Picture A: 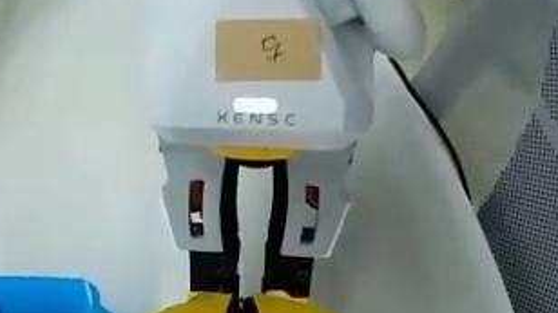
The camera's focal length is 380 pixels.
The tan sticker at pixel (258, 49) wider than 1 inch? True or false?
False
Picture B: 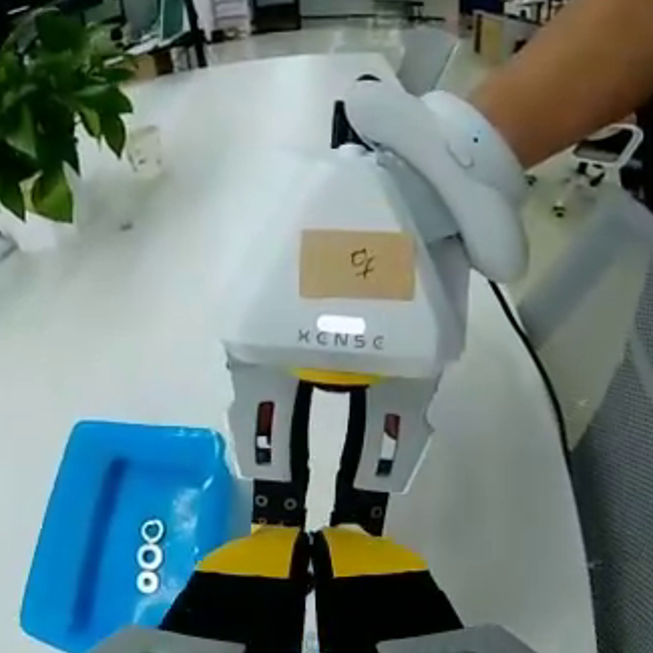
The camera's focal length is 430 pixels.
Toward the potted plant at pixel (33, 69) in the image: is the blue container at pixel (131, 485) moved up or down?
up
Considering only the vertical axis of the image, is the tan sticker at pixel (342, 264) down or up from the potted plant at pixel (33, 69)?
down
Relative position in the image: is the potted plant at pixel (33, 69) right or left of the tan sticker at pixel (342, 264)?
left
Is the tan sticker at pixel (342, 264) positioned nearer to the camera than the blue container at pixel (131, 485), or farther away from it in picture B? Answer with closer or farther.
closer
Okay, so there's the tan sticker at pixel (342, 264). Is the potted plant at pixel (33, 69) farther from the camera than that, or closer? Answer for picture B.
farther
